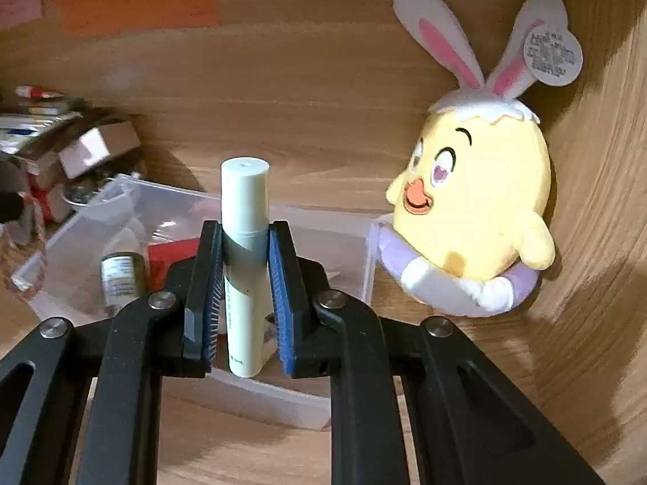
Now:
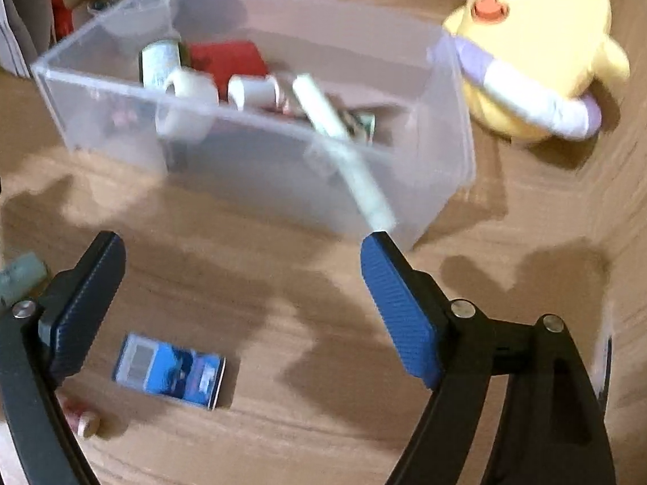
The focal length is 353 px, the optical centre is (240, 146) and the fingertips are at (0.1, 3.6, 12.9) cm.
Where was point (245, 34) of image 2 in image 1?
[196, 232]
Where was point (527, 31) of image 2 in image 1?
[451, 222]
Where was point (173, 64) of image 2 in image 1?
[127, 277]
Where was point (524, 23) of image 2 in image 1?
[448, 213]
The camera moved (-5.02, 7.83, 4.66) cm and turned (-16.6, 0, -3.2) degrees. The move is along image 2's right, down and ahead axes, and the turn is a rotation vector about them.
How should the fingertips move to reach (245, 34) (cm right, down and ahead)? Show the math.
In image 1: (196, 232)
Lens distortion: small
Corrected for the turn = (196, 232) rotated by (16.6, 0, 3.2) degrees = (195, 126)
Parallax in y = 126 − 34 = 92 px
Pixels from centre = 126 − 146 = -20 px
Depth = (focal length × move down − pixels from centre × move ahead) / parallax = (353 × 7.83 − (-20) × 4.66) / 92 = (2763.99 − (-93.2)) / 92 = 2857.19 / 92 = 31.1 cm
Right of the camera ≈ 0.4 cm
Down from the camera ≈ -10.2 cm
Offset = (right, down, depth) − fingertips = (0.4, -10.2, 31.1) − (0.1, 3.6, 12.9) = (0.3, -13.8, 18.2) cm
Would the fingertips close on that exact spot? no
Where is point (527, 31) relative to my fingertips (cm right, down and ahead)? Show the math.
In image 1: (451, 222)
Lens distortion: too large to triangulate
Depth ≈ 17.0 cm
Right of the camera ≈ 19.5 cm
Down from the camera ≈ -7.8 cm
Offset = (right, down, depth) − fingertips = (19.5, -7.8, 17.0) − (0.1, 3.6, 12.9) = (19.4, -11.4, 4.1) cm
Would the fingertips close on that exact spot? no
